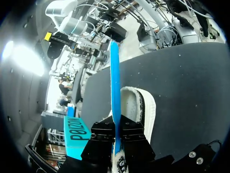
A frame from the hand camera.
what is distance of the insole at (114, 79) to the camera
3.7 inches
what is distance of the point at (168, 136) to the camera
4.1 inches
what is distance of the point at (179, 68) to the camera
4.7 inches
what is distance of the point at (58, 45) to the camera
7.6 inches
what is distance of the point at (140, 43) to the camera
32.0 inches
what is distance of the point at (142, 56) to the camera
8.4 inches
